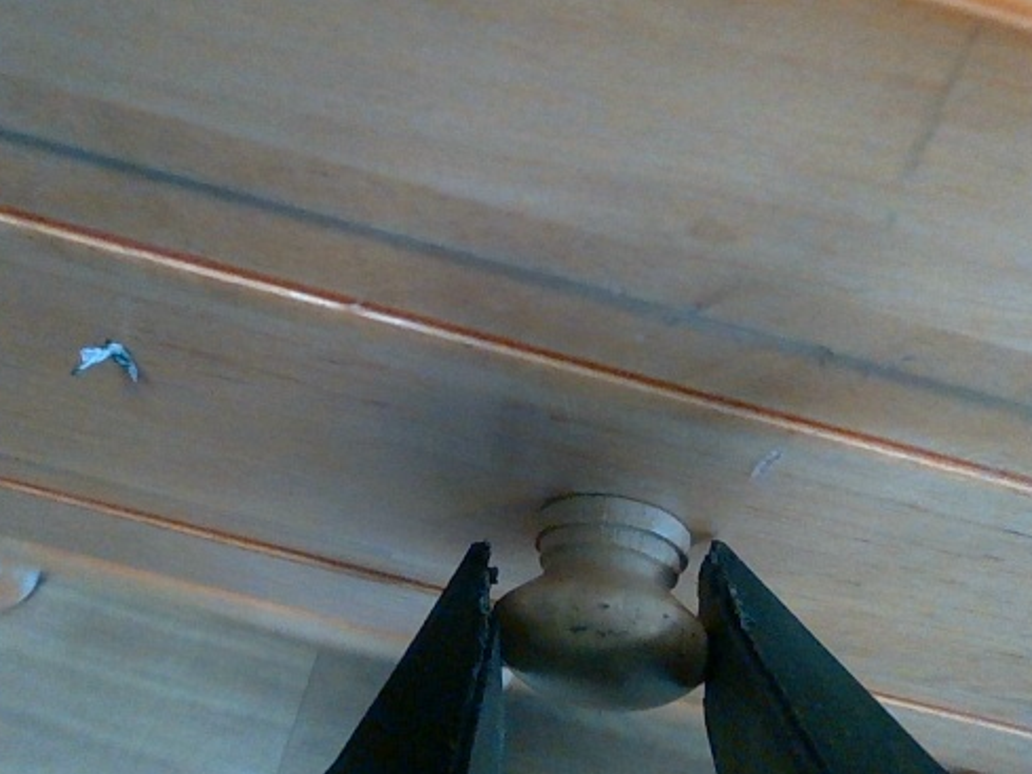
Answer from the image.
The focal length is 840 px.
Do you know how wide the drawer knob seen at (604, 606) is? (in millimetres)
19 millimetres
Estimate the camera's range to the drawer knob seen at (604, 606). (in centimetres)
8.4 centimetres
